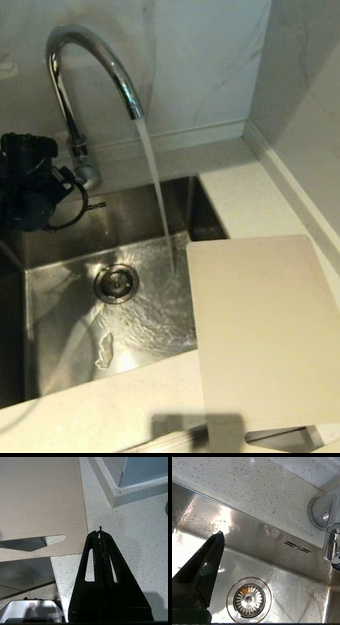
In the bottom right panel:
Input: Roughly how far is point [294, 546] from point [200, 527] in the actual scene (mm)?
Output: ~175mm
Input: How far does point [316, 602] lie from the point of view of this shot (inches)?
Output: Approximately 15.8in.
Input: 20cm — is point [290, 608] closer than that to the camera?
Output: no
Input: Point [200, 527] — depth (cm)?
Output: Point [200, 527] sits about 28.6cm away.
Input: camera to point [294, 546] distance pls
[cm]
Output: 23.4cm from the camera.
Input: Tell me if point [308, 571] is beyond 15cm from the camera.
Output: yes
